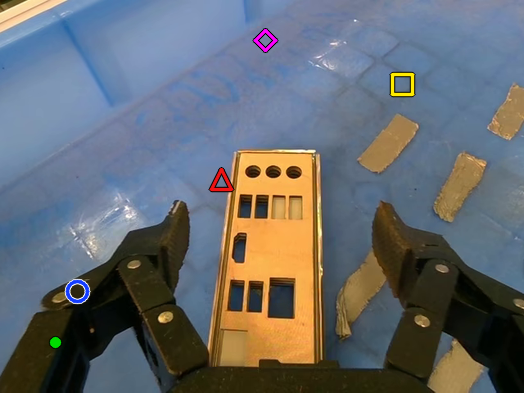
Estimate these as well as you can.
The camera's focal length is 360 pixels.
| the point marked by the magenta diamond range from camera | 0.300 meters. |
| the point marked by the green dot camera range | 0.082 meters. |
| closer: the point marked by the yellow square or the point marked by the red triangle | The point marked by the red triangle. |
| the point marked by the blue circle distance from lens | 0.103 meters. |
